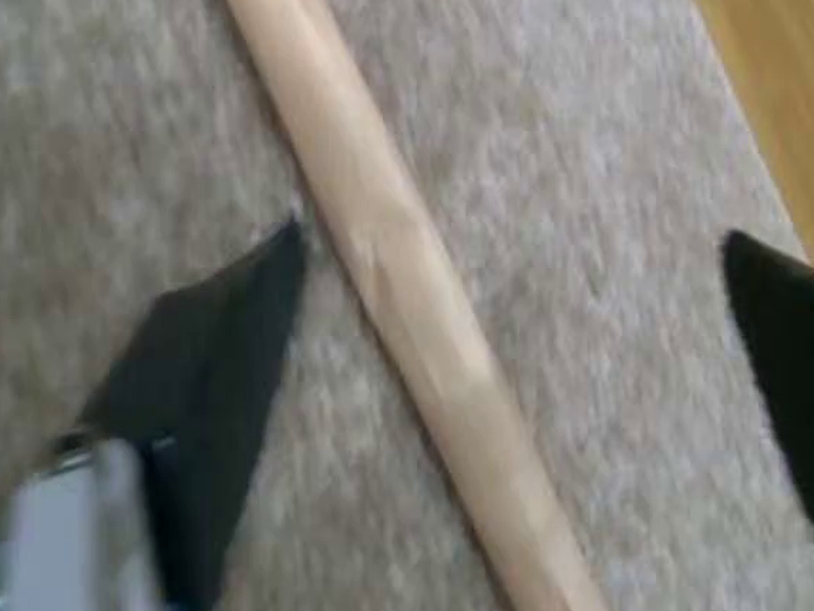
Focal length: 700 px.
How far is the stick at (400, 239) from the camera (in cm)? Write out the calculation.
True size ≈ 1.8 cm
Edges: (342, 267), (433, 224)
Size in pixels = √((433 − 342)² + (267 − 224)²) = 101 px
Distance = focal length × true size / size in pixels = 700 × 1.8 / 101 = 12.5 cm
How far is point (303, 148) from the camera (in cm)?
13.1
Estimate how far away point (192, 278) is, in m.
0.118
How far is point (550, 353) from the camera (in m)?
0.177
